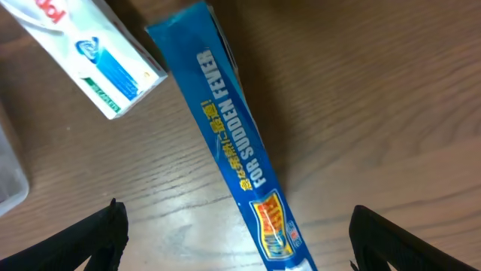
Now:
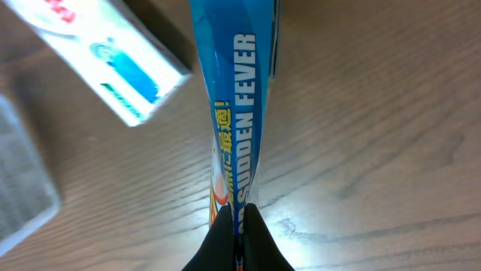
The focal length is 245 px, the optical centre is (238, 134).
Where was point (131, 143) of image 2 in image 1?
[106, 134]
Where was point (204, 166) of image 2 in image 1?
[176, 159]
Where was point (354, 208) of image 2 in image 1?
[303, 200]
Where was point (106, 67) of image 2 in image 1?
[89, 63]
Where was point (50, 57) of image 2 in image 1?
[29, 47]
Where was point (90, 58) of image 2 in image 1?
[75, 54]
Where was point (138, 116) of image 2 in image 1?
[117, 110]
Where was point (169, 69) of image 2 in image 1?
[148, 69]
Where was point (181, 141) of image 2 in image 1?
[155, 135]
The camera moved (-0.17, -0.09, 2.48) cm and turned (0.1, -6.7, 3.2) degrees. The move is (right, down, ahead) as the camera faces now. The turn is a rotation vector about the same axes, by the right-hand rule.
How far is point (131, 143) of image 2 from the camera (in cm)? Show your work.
In image 1: (106, 134)
Lens distortion: small
Without the rotation = (106, 134) rotated by (-0.1, 6.7, -3.2) degrees = (141, 141)
Parallax in x = 141 - 131 = 10 px
Pixels from centre = 141 - 238 = -97 px
Depth = (focal length × move right - pixels from centre × move ahead) / parallax = (245 × (-0.17) - (-97) × 2.48) / 10 = (-41.65 - (-240.56)) / 10 = 198.91 / 10 = 19.9 cm
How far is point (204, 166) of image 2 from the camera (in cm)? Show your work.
In image 1: (176, 159)
Lens distortion: small
Without the rotation = (176, 159) rotated by (-0.1, 6.7, -3.2) degrees = (207, 161)
Parallax in y = 161 - 166 = -5 px, too small to triangulate
Depth ≈ 19.2 cm
